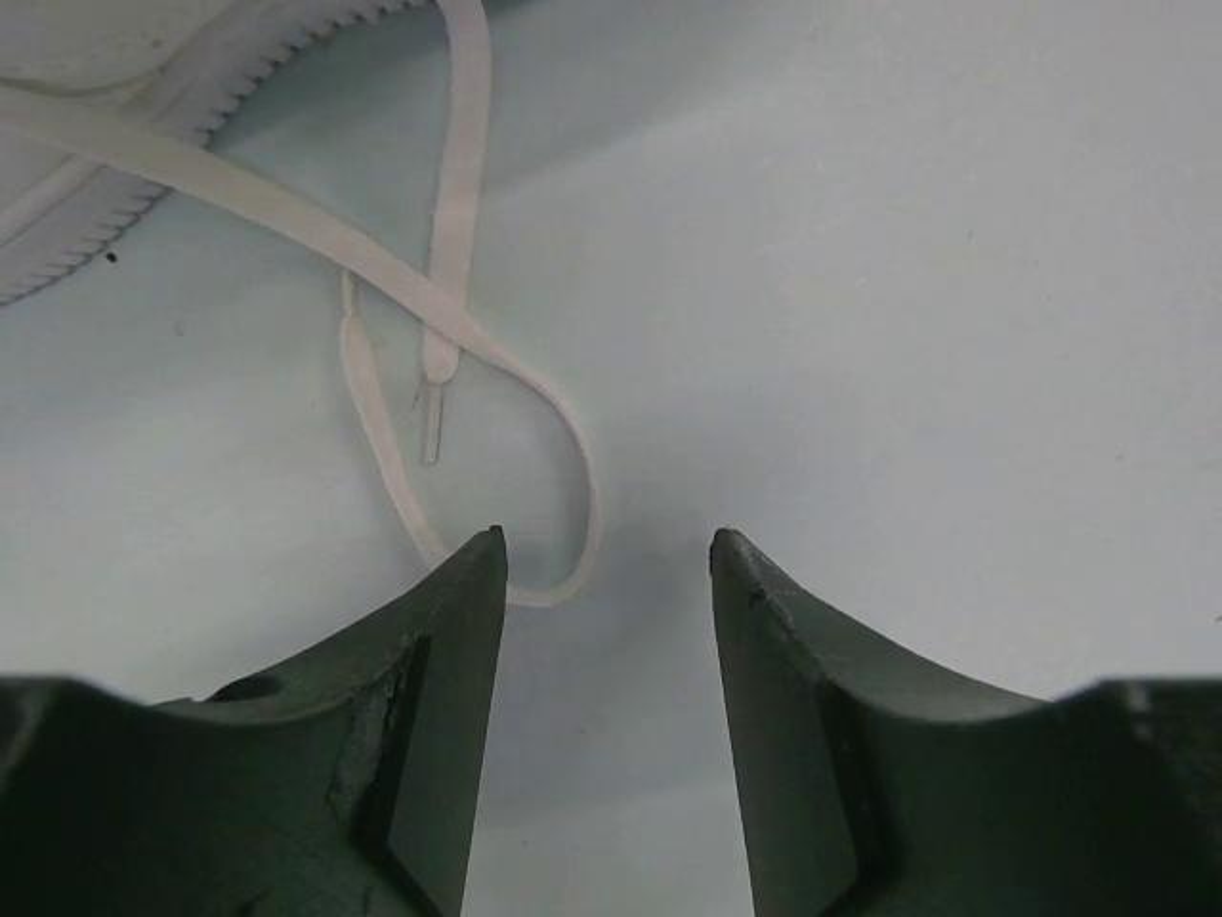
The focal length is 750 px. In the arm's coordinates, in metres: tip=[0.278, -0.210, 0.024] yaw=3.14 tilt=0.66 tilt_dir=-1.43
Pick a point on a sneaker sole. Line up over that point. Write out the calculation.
Sneaker sole: at (62, 224)
Going straight down, the gripper lands at: (617, 527)
Gap right in the picture ≈ -0.102 m
Gap up in the picture ≈ 0.065 m
Picture right, in the arm's axes = (cos(yaw), sin(yaw)) = (cos(3.14), sin(3.14)) = (-1.000, 0.002)
Picture up, in the arm's axes = (-sin(yaw), cos(yaw)) = (-0.002, -1.000)
Move = gap right × picture right + gap up × picture up = -0.102 × (-1.000, 0.002) + 0.065 × (-0.002, -1.000) = (0.102, -0.065) m
New position = tip + move = (0.278, -0.210) + (0.102, -0.065) = (0.380, -0.275) m
Distance to move = √(0.102² + (-0.065)²) = 0.121 m
Already lined up (within 0.02 m)? 0.121 ≥ 0.02, so no
